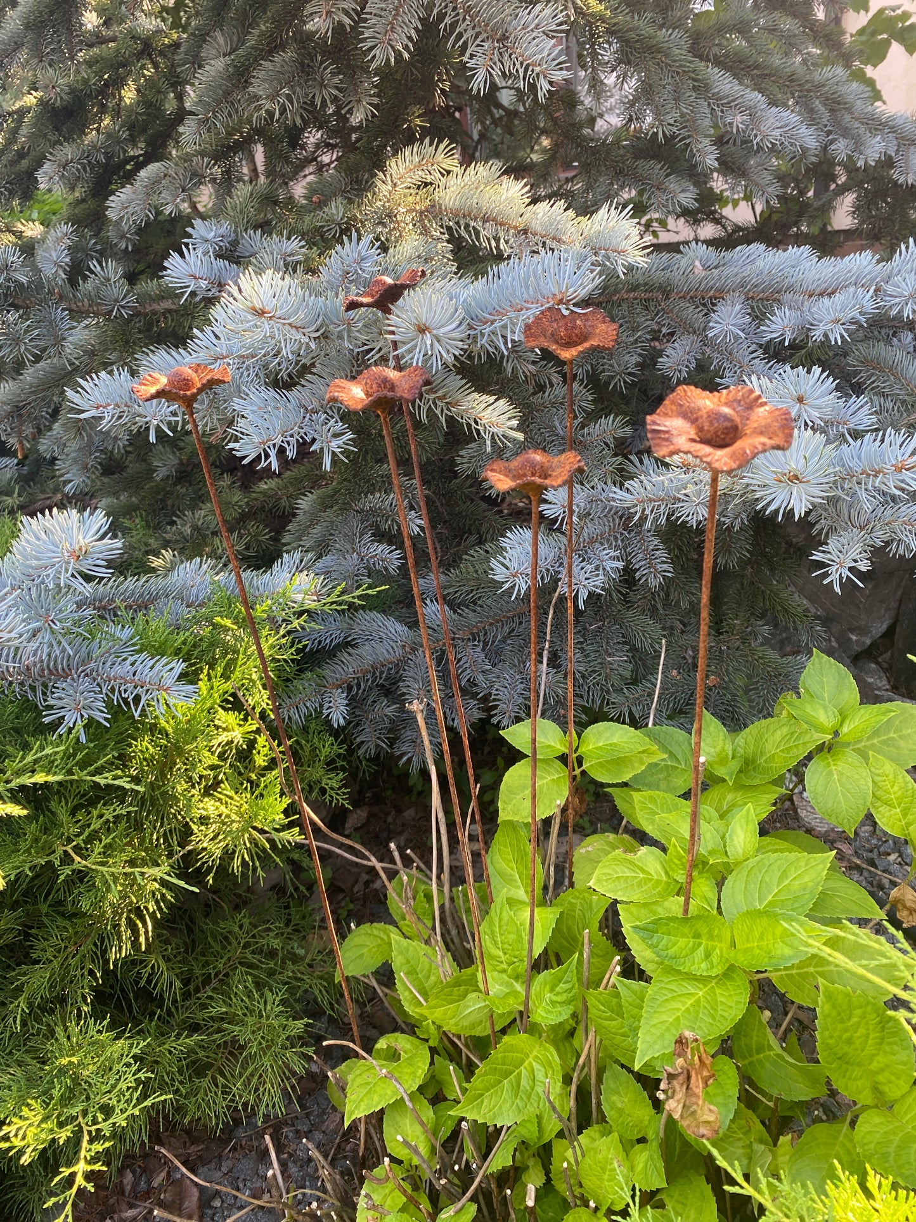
> Depth to the rusty metal flower stake at (189, 394), please. Report lengths in cm. A rough figure will do.
75 cm.
> If I'm looking through this camera, how far away is the dry brown leaf at (690, 1087)? Report lengths in cm. A rough figure will do.
72 cm.
> Need depth of the bare twig at (657, 685) from the camera. Report lengths in cm. A rough figure will do.
117 cm.
